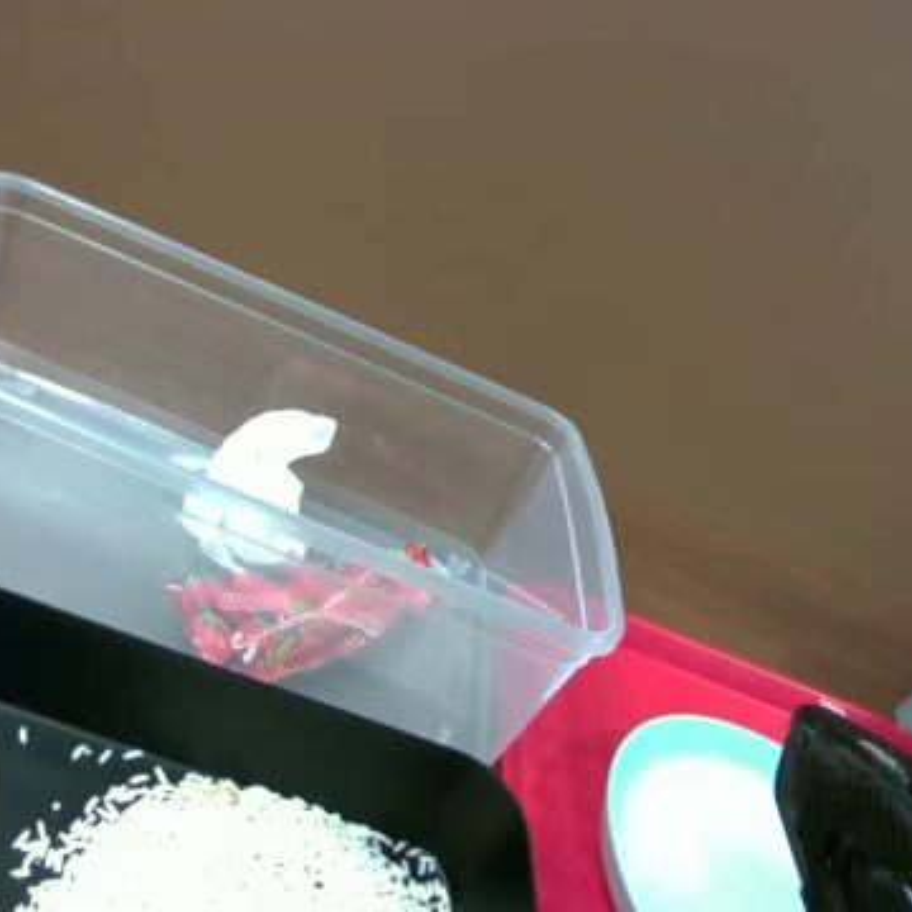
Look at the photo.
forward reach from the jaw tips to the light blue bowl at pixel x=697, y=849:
16.7cm
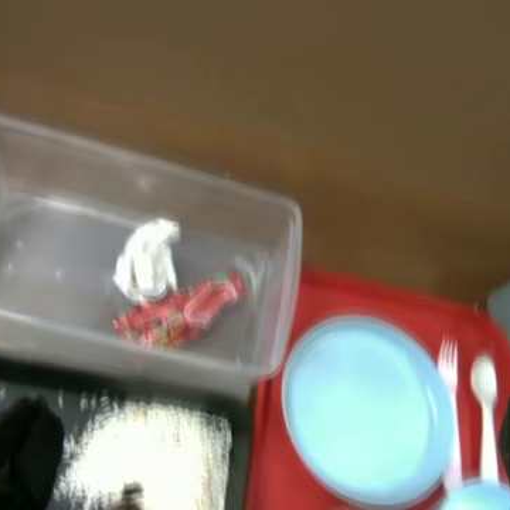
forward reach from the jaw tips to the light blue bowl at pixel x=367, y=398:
29.1cm
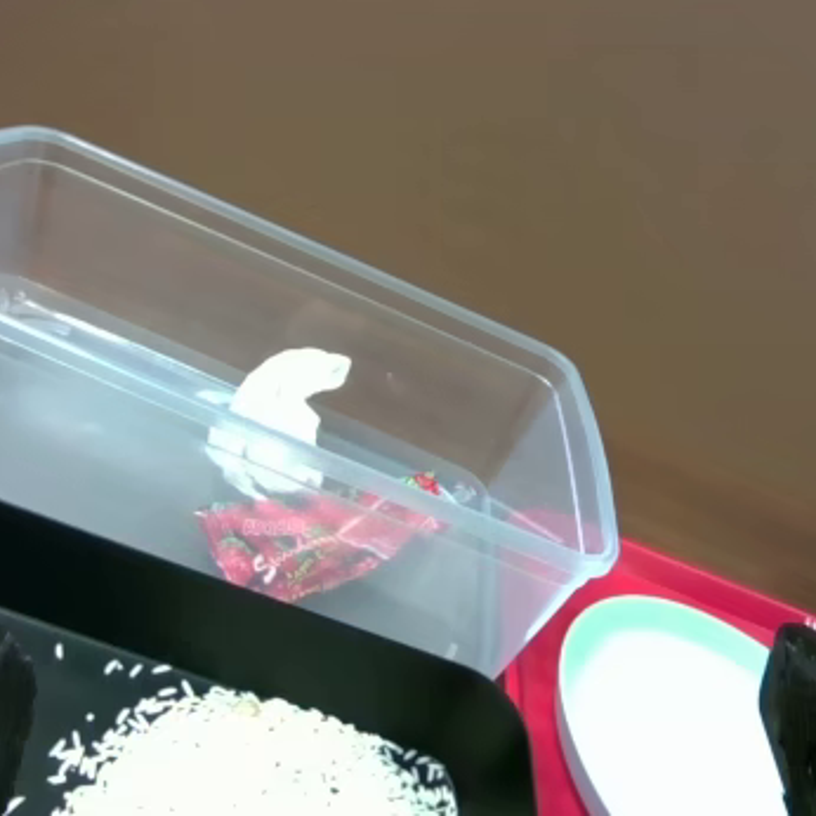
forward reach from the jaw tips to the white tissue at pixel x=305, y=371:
27.6cm
